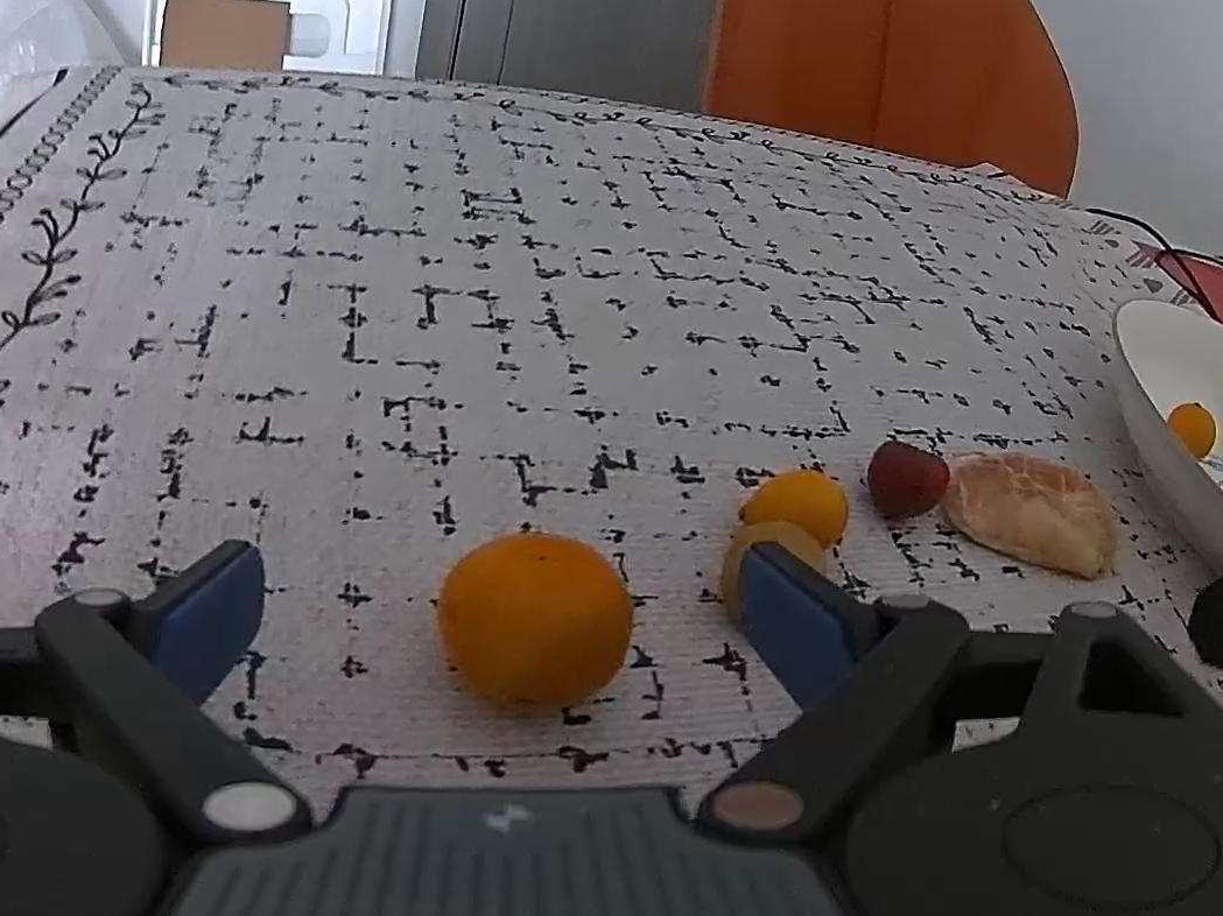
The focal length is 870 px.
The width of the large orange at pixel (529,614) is 3.9 cm.
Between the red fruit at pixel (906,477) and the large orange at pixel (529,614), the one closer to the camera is the large orange.
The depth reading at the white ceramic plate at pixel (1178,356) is 32.9 cm.
